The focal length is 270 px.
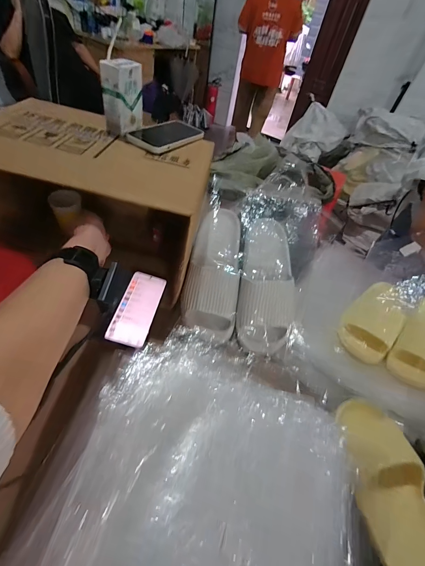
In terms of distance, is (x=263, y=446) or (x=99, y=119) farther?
(x=99, y=119)

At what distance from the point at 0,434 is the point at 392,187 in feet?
8.496

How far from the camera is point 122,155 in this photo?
1.566 ft

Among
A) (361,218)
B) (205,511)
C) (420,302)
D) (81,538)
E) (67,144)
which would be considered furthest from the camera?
(361,218)

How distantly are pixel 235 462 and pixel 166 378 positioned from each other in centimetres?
14.8

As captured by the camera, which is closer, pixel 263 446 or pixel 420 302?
pixel 263 446

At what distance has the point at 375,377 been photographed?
52.4cm

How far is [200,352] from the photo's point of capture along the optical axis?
18.40 inches

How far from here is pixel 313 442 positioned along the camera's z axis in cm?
38.7

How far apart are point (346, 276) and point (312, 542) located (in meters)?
0.926

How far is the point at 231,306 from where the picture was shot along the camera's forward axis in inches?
21.17

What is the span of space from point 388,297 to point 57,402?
631mm

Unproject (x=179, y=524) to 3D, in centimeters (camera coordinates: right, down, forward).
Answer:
(-3.9, 28.7, 31.7)

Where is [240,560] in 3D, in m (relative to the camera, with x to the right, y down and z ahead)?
(0.032, 0.317, 0.305)

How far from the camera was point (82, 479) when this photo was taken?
308 millimetres

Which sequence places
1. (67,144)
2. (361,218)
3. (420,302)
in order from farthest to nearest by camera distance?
(361,218) → (420,302) → (67,144)

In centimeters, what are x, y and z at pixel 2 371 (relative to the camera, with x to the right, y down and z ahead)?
(-17.2, 7.3, 22.0)

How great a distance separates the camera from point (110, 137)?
0.525 meters

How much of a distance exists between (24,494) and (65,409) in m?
0.103

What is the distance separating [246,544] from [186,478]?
9.7 centimetres

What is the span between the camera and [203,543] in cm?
31.0

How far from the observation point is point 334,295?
113.0cm
